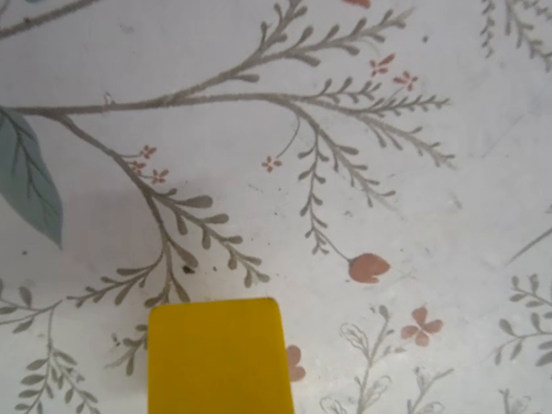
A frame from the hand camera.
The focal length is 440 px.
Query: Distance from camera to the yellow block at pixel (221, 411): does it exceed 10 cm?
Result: No
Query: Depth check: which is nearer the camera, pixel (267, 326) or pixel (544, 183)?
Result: That's pixel (267, 326).
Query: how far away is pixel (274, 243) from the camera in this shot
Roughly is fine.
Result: The camera is 13 cm from pixel (274, 243).
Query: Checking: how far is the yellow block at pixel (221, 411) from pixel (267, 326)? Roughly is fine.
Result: It's about 2 cm.
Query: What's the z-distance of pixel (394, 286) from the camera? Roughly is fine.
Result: 14 cm or so.
